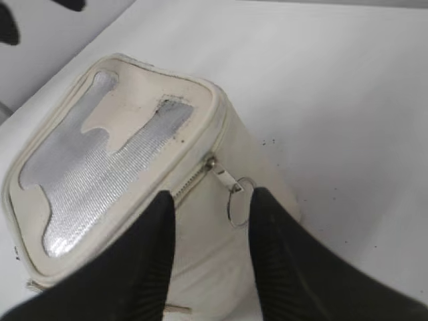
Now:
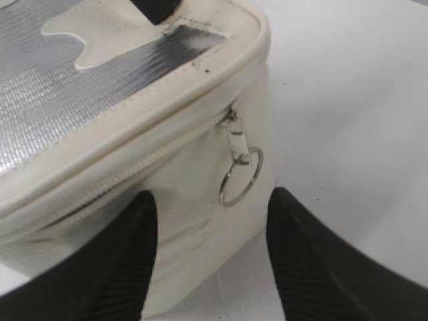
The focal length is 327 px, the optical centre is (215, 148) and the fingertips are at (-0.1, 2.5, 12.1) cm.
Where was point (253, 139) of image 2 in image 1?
[246, 171]
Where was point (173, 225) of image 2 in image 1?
[205, 247]
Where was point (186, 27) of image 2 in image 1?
[169, 101]
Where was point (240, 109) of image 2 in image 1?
[220, 153]
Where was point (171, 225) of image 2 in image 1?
[203, 247]
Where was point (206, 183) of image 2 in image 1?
[217, 215]
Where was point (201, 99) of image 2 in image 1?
[182, 161]
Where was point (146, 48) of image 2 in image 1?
[146, 127]
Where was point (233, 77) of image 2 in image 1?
[199, 140]
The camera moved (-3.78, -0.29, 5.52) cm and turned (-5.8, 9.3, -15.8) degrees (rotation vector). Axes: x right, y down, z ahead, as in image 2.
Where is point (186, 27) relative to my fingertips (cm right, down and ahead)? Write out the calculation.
Same point in image 1: (169, 101)
Lens distortion: small
Corrected for the turn = (169, 101) rotated by (5.8, -9.3, 15.8) degrees = (132, 46)
Shift in x = 132 - 186 = -54 px
Pixels from centre = 132 - 215 = -83 px
Depth = (focal length × move right - pixels from centre × move ahead) / shift = (327 × (-3.78) - (-83) × 5.52) / (-54) = (-1236.06 - (-458.16)) / (-54) = -777.9 / (-54) = 14.4 cm
Right of the camera = (x - centre x) × depth / focal length = (186 - 215) × 14.4 / 327 = -1.3 cm
Down from the camera = (y - centre y) × depth / focal length = (27 - 148) × 14.4 / 327 = -5.3 cm
Offset = (right, down, depth) - fingertips = (-1.3, -5.3, 14.4) - (-0.1, 2.5, 12.1) = (-1.2, -7.8, 2.3) cm
Between the fingers? no
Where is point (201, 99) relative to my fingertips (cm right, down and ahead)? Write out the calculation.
Same point in image 1: (182, 161)
Lens distortion: small
Corrected for the turn = (182, 161) rotated by (5.8, -9.3, 15.8) degrees = (130, 111)
Shift in x = 130 - 201 = -71 px
Pixels from centre = 130 - 215 = -85 px
Depth = (focal length × move right - pixels from centre × move ahead) / shift = (327 × (-3.78) - (-85) × 5.52) / (-71) = (-1236.06 - (-469.2)) / (-71) = -766.86 / (-71) = 10.8 cm
Right of the camera = (x - centre x) × depth / focal length = (201 - 215) × 10.8 / 327 = -0.5 cm
Down from the camera = (y - centre y) × depth / focal length = (99 - 148) × 10.8 / 327 = -1.6 cm
Offset = (right, down, depth) - fingertips = (-0.5, -1.6, 10.8) - (-0.1, 2.5, 12.1) = (-0.4, -4.1, -1.3) cm
Between the fingers? no
